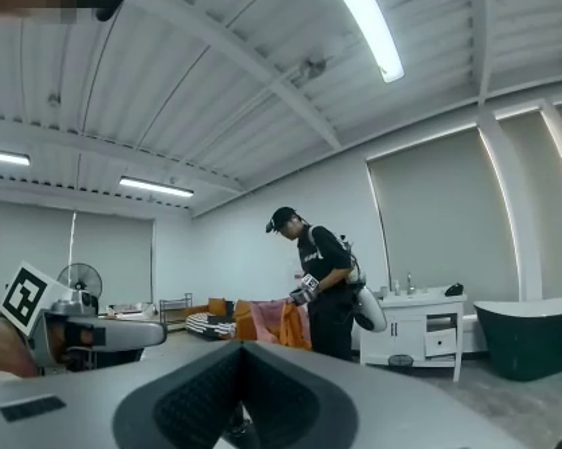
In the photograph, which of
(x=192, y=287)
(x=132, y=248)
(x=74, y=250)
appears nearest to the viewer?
(x=74, y=250)

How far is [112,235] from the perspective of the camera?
11.119ft

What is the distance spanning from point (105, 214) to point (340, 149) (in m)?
4.656

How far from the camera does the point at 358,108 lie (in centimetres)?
230.9

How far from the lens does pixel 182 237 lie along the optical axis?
460.2cm

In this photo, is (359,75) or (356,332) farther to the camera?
(356,332)

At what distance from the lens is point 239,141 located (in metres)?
2.694

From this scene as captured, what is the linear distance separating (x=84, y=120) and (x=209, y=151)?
5.527 feet

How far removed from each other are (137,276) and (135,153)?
9.371 ft

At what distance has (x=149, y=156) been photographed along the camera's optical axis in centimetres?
243.7

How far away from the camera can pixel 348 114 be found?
2427mm

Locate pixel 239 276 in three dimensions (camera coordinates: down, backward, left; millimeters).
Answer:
(1023, -3838, 791)

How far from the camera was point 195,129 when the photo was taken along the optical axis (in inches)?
88.62

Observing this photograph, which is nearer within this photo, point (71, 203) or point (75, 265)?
point (75, 265)

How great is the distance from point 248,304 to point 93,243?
11.278 feet

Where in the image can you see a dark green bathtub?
[535,336]

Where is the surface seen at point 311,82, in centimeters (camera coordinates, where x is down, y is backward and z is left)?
(-144.1, -188.6, -35.4)

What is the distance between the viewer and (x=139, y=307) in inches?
138.87
